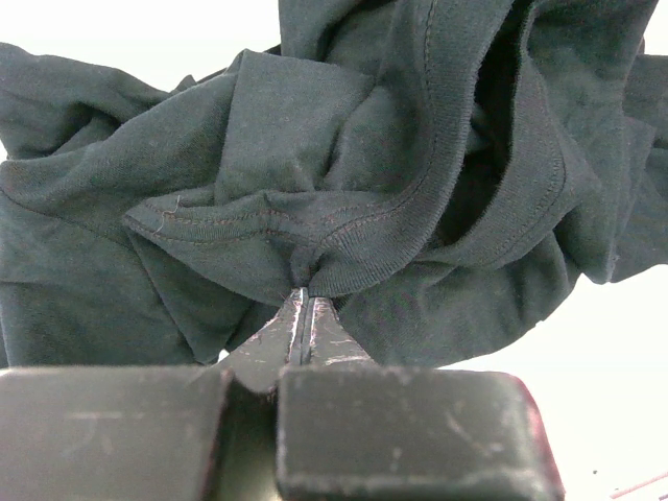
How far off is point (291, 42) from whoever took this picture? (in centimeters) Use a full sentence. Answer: The z-distance from the camera to point (291, 42) is 18.1 centimeters.
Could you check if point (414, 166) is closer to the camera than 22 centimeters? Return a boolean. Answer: True
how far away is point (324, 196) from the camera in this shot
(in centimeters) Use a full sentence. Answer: The estimated depth of point (324, 196) from the camera is 14.4 centimeters.
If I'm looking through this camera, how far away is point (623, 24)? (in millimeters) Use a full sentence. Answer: The range from the camera to point (623, 24) is 166 millimeters.
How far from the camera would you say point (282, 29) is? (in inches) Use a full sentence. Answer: Seen from the camera, point (282, 29) lies at a depth of 7.1 inches.
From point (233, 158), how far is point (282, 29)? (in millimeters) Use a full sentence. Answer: The estimated distance from point (282, 29) to point (233, 158) is 74 millimeters.
